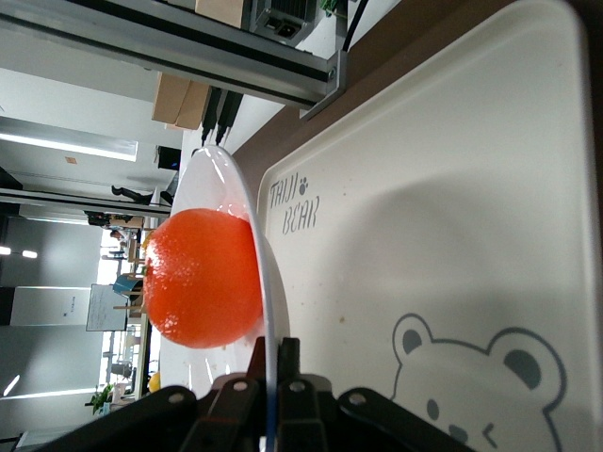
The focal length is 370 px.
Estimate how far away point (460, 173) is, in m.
0.203
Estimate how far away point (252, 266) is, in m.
0.168
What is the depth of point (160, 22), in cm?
28.5
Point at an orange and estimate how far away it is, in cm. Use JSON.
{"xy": [202, 278], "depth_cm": 16.0}
